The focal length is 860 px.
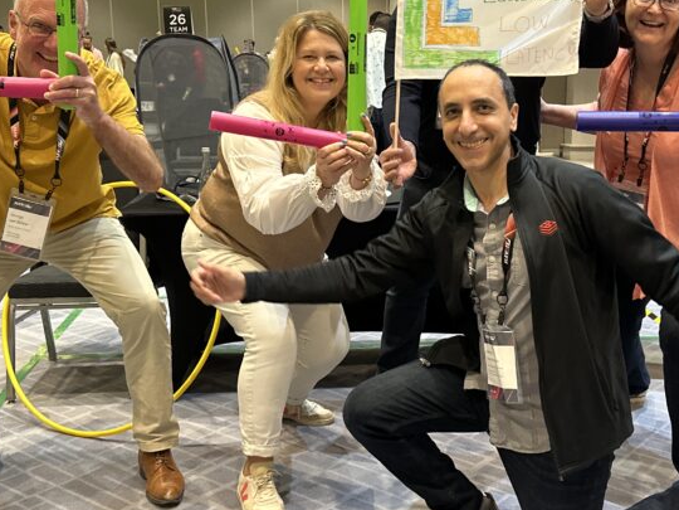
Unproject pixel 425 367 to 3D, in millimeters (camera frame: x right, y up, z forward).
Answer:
(216, -278, 2126)

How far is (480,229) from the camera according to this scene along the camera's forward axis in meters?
1.93

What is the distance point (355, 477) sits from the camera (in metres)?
2.66

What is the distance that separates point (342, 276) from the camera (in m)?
2.02

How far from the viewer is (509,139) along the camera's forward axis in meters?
1.88

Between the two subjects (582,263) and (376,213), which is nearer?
(582,263)

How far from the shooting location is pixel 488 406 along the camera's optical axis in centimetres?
204

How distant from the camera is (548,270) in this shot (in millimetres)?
1807

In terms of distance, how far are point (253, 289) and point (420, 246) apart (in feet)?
1.35

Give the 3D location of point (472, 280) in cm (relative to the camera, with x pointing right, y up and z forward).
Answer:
(30, -6, 194)

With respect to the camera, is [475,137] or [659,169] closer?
[475,137]

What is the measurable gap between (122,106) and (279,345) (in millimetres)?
848

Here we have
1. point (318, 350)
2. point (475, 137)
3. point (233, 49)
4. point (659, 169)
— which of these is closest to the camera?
point (475, 137)

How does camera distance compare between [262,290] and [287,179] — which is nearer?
[262,290]

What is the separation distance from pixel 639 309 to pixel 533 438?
35.0 inches

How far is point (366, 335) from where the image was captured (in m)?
4.15

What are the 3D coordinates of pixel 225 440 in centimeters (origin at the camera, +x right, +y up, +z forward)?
(-38, -63, 295)

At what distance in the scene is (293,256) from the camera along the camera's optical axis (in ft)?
8.45

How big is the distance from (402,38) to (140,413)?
53.5 inches

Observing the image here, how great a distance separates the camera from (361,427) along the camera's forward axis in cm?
210

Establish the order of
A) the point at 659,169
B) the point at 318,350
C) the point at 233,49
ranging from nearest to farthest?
the point at 659,169
the point at 318,350
the point at 233,49

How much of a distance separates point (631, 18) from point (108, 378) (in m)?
2.47

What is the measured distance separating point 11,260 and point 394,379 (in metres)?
1.23
